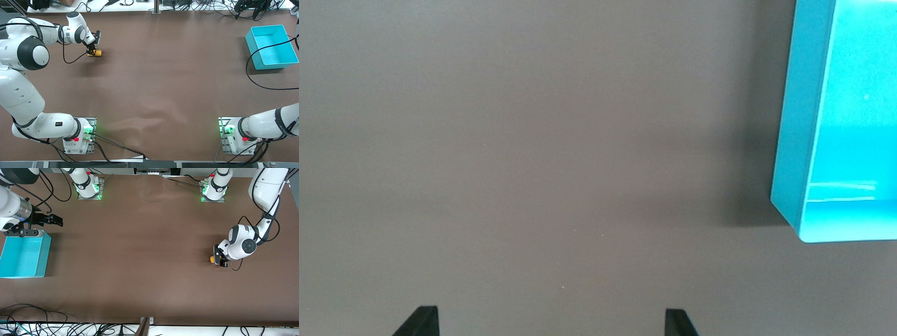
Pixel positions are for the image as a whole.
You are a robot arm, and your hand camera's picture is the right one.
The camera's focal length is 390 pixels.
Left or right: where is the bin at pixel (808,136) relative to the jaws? Right, judging by the image.
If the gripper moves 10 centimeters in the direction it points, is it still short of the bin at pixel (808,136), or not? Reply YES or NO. YES
